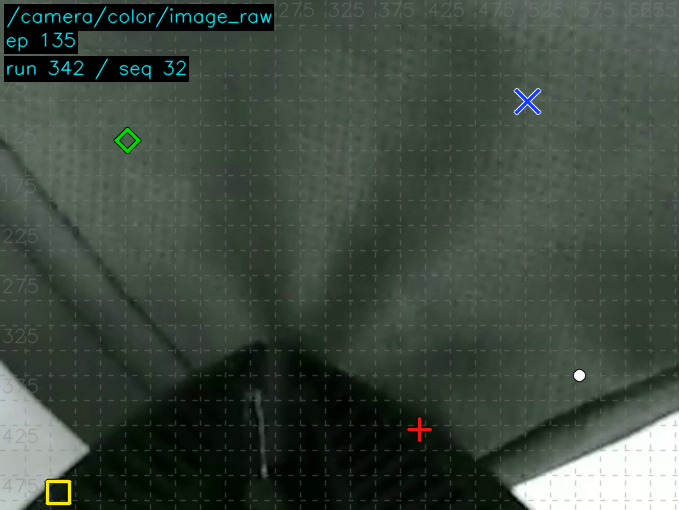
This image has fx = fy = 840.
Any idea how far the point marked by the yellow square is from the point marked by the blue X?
2.9 inches

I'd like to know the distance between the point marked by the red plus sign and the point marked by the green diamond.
2.2 inches

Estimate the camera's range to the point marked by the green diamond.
4.6 inches

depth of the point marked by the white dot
4.8 inches

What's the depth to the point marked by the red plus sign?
4.0 inches

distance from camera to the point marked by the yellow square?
3.6 inches

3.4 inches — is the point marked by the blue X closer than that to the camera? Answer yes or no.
No

